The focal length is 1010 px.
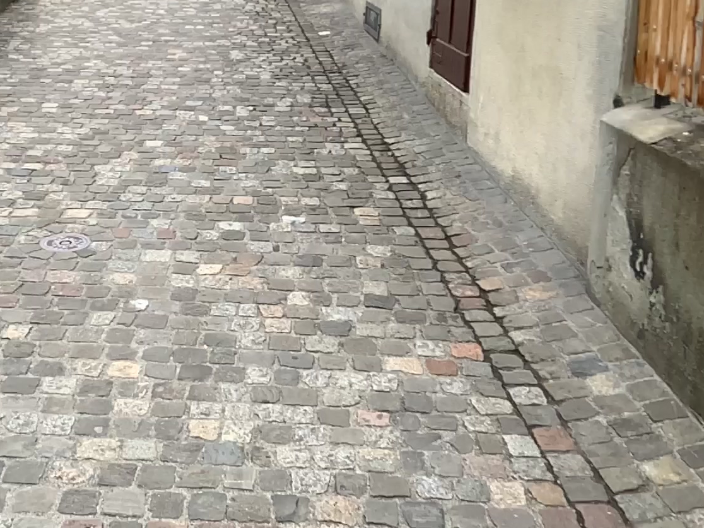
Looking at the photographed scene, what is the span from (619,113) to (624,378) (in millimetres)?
779

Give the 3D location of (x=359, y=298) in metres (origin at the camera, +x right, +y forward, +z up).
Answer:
(0.02, 3.41, -0.11)

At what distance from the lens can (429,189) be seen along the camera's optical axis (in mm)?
4462

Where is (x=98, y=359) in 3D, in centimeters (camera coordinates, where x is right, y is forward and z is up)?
(-73, 287, -28)

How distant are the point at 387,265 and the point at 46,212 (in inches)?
54.9

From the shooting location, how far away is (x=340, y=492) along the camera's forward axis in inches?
93.9

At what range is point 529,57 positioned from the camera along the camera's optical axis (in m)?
3.98

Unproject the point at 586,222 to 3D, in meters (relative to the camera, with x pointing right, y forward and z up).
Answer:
(0.77, 3.41, 0.14)

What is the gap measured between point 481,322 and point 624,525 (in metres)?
1.04

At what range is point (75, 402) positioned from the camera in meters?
2.64

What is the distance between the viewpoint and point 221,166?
4669 millimetres

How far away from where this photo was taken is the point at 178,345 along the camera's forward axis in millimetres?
2993

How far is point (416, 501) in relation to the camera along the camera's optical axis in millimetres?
2374

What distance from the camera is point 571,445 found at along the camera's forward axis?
2.63m

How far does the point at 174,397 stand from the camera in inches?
107
